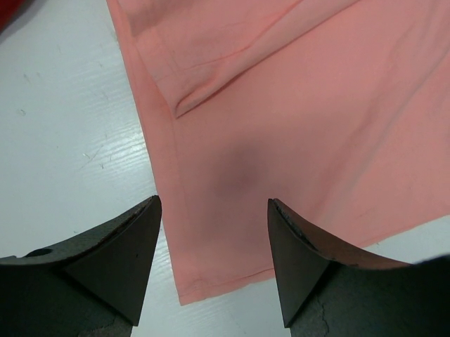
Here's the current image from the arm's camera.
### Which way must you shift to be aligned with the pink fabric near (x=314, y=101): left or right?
The pink fabric near (x=314, y=101)? right.

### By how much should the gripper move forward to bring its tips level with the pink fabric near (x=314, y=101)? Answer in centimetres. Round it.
Approximately 13 centimetres.

